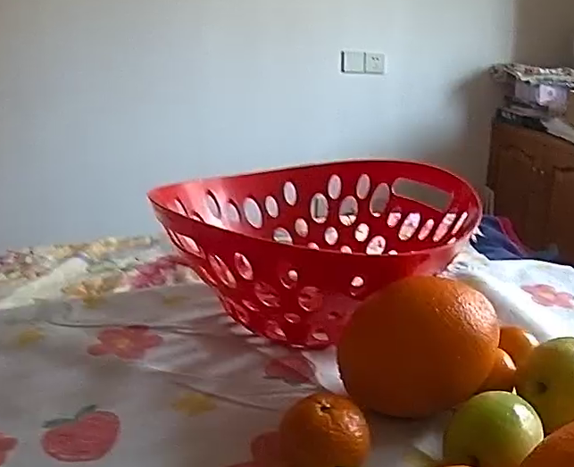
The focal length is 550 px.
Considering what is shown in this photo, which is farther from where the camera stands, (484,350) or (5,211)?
(5,211)

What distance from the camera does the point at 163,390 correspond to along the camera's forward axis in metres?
0.332

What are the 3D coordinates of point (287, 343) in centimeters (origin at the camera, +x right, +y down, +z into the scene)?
(0.1, 7.6, 37.7)

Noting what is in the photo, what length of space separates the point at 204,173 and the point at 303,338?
1811 millimetres

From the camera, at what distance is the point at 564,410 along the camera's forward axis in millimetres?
264

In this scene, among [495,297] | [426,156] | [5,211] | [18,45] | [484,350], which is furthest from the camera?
[426,156]

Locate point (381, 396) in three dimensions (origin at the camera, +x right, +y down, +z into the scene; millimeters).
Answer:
(52, 88, 288)

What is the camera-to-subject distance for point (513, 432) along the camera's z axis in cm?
22.9

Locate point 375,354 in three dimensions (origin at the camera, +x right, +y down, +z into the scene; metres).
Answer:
(0.047, 0.064, 0.286)

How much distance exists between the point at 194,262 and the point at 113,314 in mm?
125

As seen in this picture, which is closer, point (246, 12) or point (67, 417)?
point (67, 417)

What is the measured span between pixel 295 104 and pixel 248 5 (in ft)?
1.412

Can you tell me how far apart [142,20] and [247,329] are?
1788 mm

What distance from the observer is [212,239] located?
1.041ft

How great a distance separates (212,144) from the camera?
2093 millimetres

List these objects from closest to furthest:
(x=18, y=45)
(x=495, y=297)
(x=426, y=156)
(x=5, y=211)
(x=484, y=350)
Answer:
(x=484, y=350) < (x=495, y=297) < (x=18, y=45) < (x=5, y=211) < (x=426, y=156)

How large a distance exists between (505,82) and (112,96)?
1560 millimetres

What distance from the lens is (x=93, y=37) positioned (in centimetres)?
186.3

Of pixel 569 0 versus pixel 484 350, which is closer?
pixel 484 350

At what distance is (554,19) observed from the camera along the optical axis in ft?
6.970

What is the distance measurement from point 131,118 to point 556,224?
5.267 ft

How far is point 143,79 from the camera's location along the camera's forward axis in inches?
77.10

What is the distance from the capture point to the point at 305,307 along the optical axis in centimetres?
33.8
